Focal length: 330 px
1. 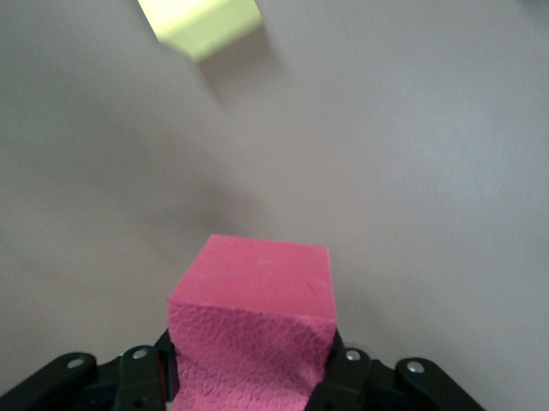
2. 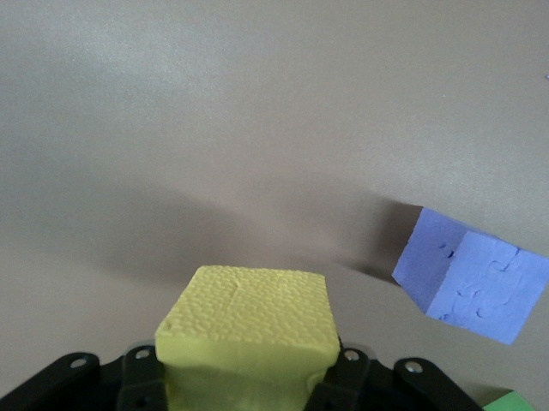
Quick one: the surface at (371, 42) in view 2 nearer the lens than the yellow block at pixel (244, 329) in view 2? No.
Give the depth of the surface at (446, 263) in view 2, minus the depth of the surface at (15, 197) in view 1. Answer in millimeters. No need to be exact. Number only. -100
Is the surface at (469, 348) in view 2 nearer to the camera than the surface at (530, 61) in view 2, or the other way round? surface at (530, 61) in view 2
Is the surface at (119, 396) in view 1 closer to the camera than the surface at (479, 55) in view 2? Yes.
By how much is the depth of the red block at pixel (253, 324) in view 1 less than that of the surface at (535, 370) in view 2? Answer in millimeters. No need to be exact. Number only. 162
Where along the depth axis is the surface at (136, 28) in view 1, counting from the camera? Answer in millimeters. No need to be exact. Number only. 251
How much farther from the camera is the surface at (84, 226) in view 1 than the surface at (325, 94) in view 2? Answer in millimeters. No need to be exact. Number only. 65
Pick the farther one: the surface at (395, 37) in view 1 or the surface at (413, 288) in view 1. surface at (413, 288) in view 1
